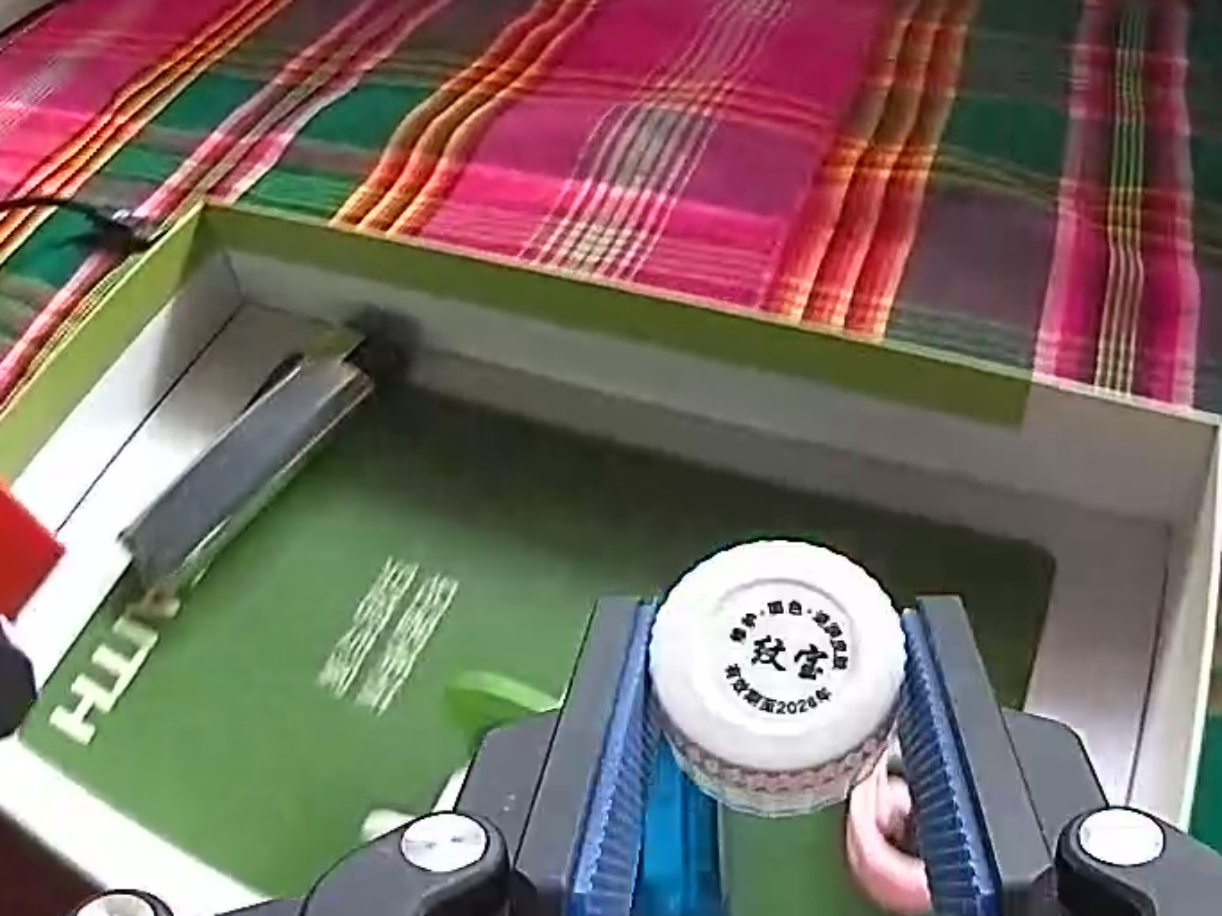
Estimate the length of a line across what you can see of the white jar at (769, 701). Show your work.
Physical span ≈ 3.0 cm
Edge pixels: (747, 812), (802, 542)
Span in pixels = √((802 - 747)² + (812 - 542)²) = 276 px
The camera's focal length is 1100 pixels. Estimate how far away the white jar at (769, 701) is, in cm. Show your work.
Depth = focal length · physical span / span in pixels = 1100 · 3.0 / 276 = 12.0 cm
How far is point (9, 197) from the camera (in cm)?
31.6
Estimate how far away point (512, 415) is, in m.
0.242
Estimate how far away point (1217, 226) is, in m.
0.288
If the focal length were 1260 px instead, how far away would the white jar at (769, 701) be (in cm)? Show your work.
Depth = focal length · physical span / span in pixels = 1260 · 3.0 / 276 = 13.7 cm
